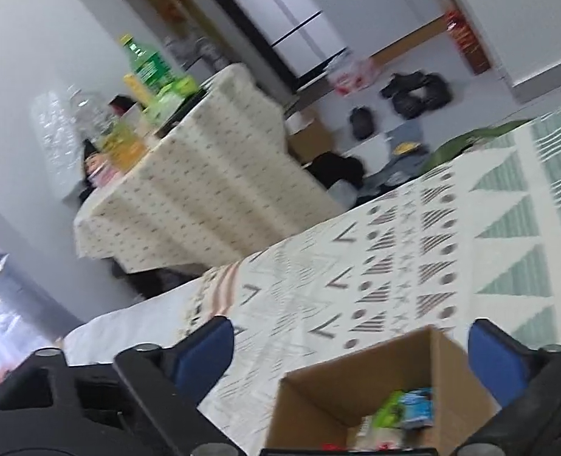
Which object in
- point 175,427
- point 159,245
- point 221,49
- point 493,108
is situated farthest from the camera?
point 221,49

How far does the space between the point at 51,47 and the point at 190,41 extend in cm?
160.7

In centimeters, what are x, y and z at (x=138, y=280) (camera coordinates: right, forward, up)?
(-48.9, 150.1, -17.9)

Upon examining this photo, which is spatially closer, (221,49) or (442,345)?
(442,345)

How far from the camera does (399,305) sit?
48.7 centimetres

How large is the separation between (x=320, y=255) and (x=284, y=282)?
72 millimetres

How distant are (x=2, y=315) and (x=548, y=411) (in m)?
2.959

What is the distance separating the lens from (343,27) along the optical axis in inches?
99.38

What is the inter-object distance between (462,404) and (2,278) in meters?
2.394

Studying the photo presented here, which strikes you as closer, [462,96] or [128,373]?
[128,373]

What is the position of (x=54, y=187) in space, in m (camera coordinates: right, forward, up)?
(-0.928, 1.684, 0.155)

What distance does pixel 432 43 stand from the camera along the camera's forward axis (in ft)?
7.557

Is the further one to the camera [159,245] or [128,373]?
[159,245]

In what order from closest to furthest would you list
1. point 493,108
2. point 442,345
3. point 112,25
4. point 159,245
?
1. point 442,345
2. point 159,245
3. point 493,108
4. point 112,25

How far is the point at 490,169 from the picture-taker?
52.2cm

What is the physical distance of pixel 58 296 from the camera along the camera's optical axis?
175.8cm

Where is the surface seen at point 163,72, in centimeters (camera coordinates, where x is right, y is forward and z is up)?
(-29.3, 103.8, 37.2)

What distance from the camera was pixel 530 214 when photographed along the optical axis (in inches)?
16.76

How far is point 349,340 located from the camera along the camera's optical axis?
50.0 centimetres

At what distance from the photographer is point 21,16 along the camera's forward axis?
1515mm

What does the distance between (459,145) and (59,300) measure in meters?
1.709

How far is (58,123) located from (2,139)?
0.261 m

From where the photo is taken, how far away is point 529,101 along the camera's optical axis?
133.9 cm
